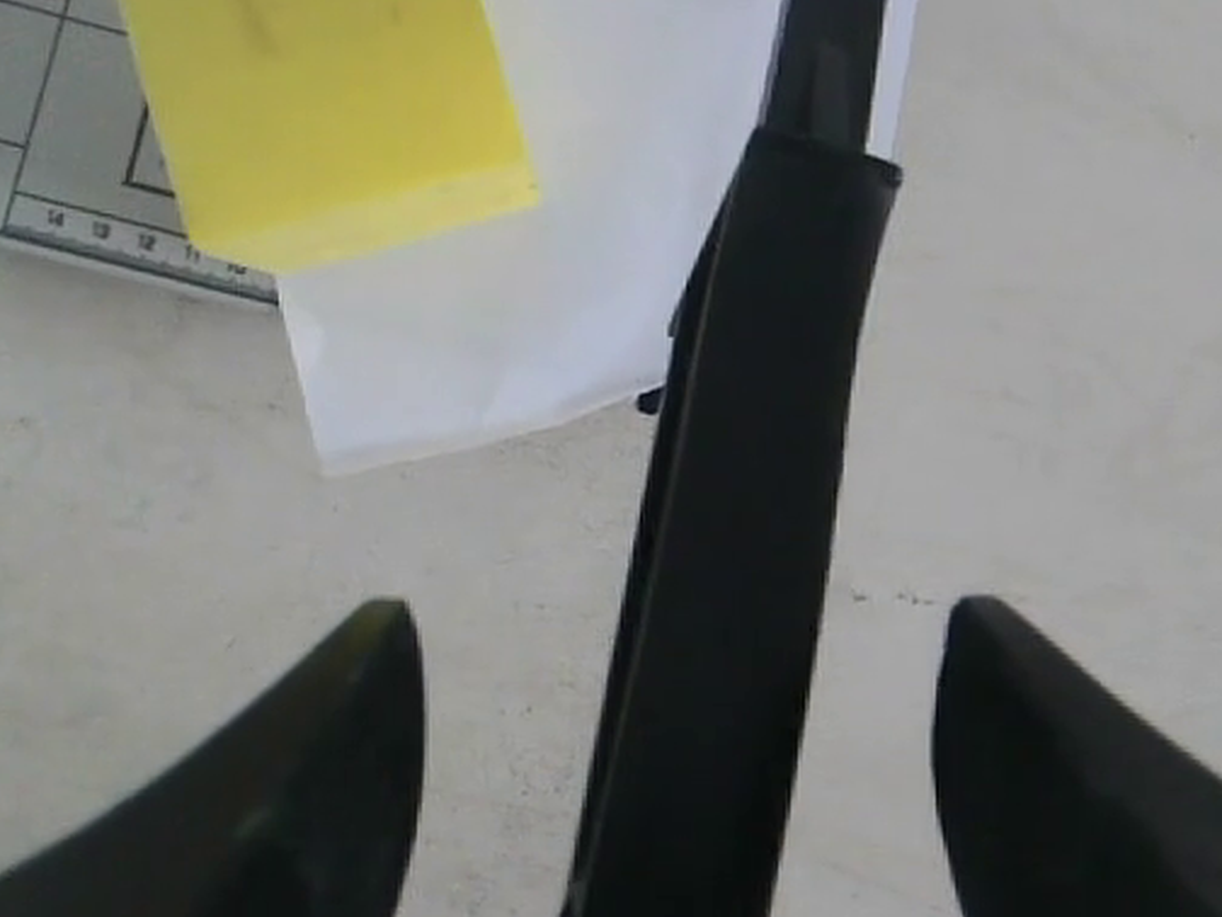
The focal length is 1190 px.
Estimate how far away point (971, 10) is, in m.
0.321
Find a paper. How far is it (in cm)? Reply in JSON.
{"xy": [490, 331], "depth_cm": 27.4}
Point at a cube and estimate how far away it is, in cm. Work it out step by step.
Pixel: (335, 117)
Edge pixels: (151, 109), (483, 15)
Size in the image = √((483 - 151)² + (109 - 15)²) = 345 px
True size ≈ 6.0 cm
Distance from the camera = focal length · true size / size in the image = 1190 · 6.0 / 345 = 20.7 cm
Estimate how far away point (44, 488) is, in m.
0.306
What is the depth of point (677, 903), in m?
0.087
